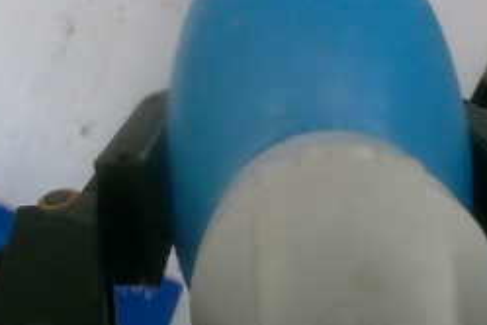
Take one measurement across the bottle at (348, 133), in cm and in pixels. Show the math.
True size ≈ 6.1 cm
Endpoints: (170, 146), (466, 125)
Size in the image = √((466 - 170)² + (146 - 125)²) = 297 px
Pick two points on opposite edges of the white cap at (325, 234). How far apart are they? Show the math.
True size ≈ 3.8 cm
Endpoints: (206, 234), (482, 234)
Size in the image = 482 - 206 = 276 px
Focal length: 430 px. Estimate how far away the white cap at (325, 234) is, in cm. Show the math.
Distance from the camera = focal length × true size / size in the image = 430 × 3.8 / 276 = 5.9 cm
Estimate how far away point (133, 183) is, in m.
0.078
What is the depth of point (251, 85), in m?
0.080
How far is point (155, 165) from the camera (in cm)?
8.3
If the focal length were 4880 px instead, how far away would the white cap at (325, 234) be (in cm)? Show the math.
Distance from the camera = focal length × true size / size in the image = 4880 × 3.8 / 276 = 67.2 cm
